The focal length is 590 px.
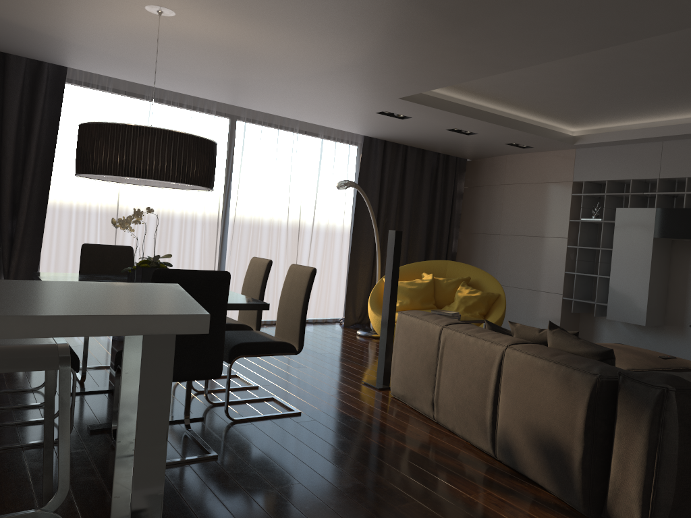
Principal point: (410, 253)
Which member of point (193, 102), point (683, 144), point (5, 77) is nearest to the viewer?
point (5, 77)

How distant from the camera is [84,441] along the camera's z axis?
311 cm

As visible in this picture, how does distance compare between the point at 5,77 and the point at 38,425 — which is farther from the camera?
the point at 5,77

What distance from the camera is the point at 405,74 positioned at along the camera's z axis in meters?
4.68

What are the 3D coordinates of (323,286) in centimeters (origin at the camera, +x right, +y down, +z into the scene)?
(-117, 46, 798)

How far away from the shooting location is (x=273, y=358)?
18.1 ft

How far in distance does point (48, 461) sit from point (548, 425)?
209 cm

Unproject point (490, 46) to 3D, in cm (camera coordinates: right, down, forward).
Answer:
(52, -135, 386)

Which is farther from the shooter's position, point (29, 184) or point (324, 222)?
point (324, 222)

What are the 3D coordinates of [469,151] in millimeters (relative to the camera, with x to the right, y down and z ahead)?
(808, -1401, 8178)

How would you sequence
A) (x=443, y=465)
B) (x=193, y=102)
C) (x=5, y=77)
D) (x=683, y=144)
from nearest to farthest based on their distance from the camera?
(x=443, y=465) < (x=5, y=77) < (x=683, y=144) < (x=193, y=102)

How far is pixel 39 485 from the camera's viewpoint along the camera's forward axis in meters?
2.56

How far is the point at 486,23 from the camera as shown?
3.48 m

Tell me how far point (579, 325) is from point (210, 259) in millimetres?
4590

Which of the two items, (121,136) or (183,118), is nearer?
(121,136)

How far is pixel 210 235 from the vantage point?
6.84 meters

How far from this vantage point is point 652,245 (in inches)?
252

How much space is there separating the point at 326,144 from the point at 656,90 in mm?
4223

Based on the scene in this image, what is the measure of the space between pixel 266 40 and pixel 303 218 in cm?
370

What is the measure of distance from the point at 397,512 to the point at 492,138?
206 inches

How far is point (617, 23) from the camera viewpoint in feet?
10.9

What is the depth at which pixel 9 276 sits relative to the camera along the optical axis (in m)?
5.40

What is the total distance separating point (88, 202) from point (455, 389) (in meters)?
4.43
